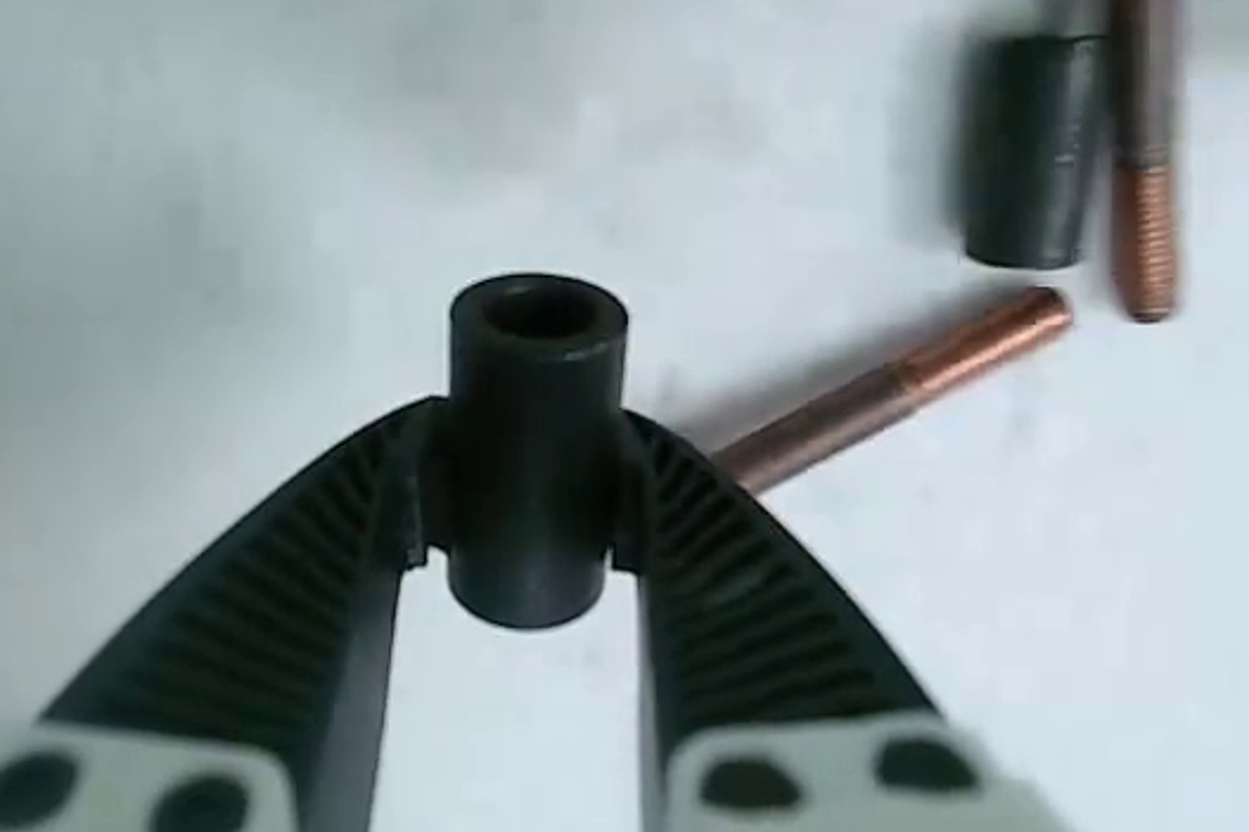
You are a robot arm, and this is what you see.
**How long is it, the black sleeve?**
43 millimetres

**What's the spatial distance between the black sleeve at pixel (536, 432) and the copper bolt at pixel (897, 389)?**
76 millimetres

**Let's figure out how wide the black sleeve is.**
23 millimetres

